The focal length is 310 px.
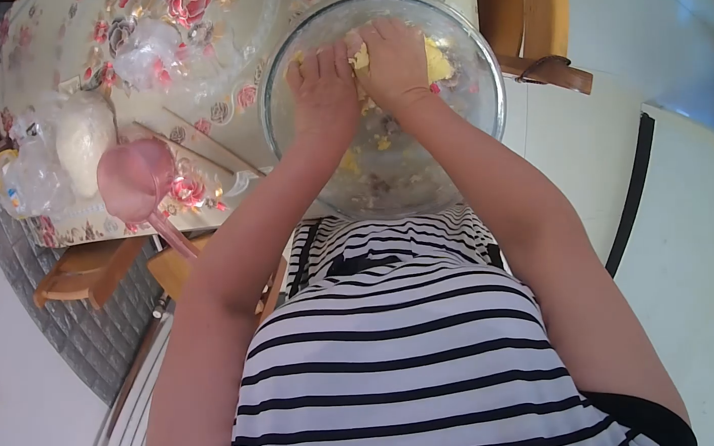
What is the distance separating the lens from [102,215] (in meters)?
0.556

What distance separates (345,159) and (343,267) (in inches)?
8.08

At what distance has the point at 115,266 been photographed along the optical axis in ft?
1.724

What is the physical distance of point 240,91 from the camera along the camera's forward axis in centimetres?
44.6

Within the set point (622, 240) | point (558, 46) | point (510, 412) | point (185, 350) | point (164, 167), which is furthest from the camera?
point (622, 240)

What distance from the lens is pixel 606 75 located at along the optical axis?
40.57 inches

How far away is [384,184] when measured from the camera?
52.8 cm

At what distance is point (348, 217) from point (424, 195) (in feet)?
0.400

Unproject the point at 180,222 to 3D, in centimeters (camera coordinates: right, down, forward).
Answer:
(-36.1, -0.2, 56.4)

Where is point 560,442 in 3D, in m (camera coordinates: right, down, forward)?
(0.104, 0.112, 0.103)

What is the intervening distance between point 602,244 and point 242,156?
2.018 metres

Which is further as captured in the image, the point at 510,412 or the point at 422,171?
the point at 422,171

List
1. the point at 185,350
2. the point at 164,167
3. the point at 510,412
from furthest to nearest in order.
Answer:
the point at 164,167
the point at 185,350
the point at 510,412

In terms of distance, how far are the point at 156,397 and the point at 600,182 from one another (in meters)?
1.904

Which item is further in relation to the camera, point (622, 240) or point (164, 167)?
point (622, 240)

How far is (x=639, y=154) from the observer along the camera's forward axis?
115.2cm

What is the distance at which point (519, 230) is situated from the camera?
0.860 ft

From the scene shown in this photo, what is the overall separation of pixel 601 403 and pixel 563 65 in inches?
13.65

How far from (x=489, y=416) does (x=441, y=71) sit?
1.367 ft

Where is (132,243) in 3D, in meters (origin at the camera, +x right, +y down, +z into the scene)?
(-0.522, 0.045, 0.586)

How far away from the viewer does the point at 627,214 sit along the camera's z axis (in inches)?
52.43

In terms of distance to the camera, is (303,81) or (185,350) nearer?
(185,350)

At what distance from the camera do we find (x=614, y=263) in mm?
1502
